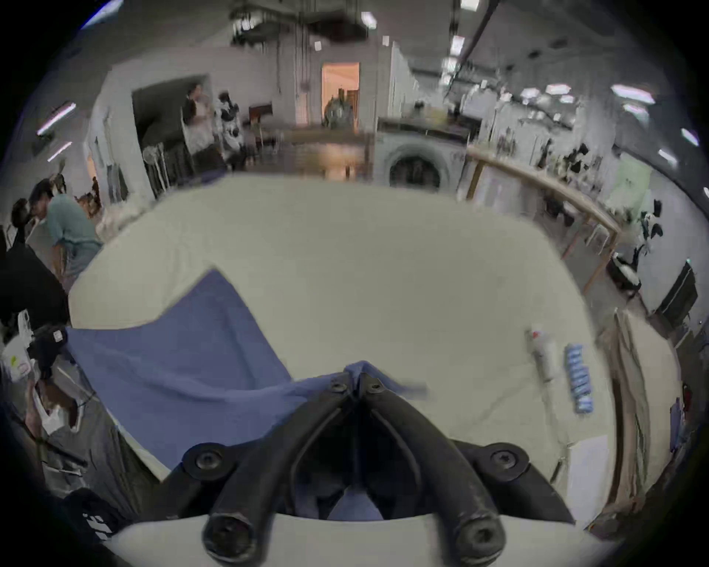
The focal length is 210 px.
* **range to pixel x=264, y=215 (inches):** 26.0
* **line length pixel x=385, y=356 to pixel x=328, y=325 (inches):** 4.6
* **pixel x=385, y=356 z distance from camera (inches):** 13.3
